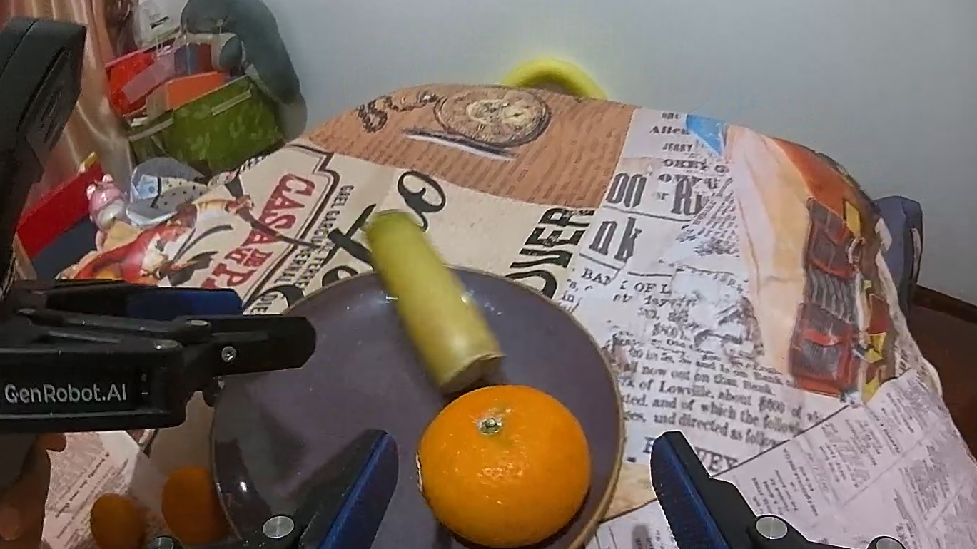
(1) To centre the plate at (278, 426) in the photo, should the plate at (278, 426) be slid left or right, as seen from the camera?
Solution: Right
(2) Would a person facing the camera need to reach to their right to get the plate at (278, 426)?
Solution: Yes
